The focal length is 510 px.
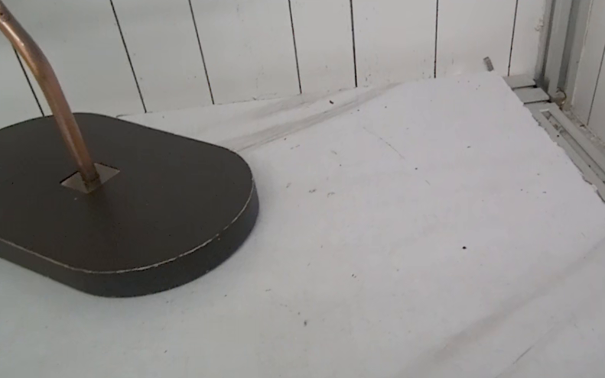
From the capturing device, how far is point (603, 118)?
400 millimetres

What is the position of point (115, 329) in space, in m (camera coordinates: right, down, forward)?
(-0.088, 0.065, 0.281)

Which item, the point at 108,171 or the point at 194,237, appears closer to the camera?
the point at 194,237

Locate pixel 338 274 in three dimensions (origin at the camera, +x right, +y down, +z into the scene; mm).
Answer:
(22, 44, 287)

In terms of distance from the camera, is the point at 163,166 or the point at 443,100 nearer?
the point at 163,166

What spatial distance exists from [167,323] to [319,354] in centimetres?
8.1

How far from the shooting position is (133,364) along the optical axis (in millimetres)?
262

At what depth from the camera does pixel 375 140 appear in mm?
393

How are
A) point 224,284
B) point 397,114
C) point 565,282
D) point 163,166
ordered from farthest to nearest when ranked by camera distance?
point 397,114 > point 163,166 > point 224,284 > point 565,282

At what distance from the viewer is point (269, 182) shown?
1.195 feet

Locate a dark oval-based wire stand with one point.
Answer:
(95, 205)

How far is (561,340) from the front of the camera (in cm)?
23.0

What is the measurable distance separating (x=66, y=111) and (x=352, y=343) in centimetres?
20.7

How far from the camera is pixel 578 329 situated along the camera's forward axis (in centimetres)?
23.4

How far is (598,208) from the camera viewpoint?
0.999ft

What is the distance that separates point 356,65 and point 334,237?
0.207 metres

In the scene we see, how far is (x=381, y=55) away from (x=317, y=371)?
0.992 ft

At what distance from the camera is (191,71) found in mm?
464
